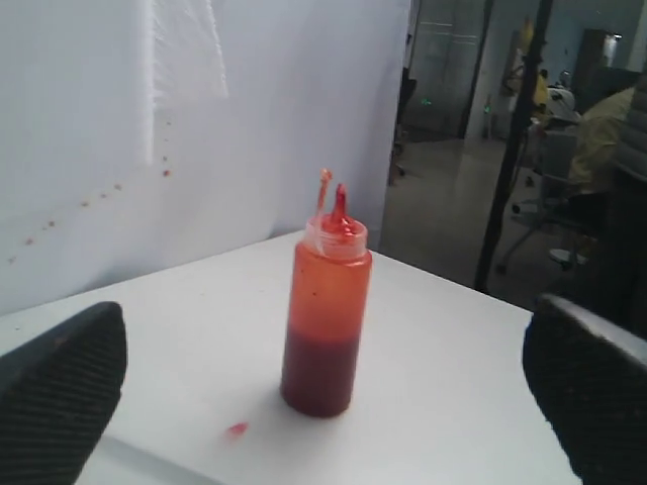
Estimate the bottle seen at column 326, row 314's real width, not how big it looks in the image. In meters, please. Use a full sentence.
The true width of the bottle seen at column 326, row 314 is 0.065 meters.

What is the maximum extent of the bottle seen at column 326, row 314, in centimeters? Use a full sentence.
The longest visible dimension of the bottle seen at column 326, row 314 is 20.5 centimeters.

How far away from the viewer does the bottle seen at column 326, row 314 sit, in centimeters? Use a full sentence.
The bottle seen at column 326, row 314 sits 40.9 centimeters from the camera.

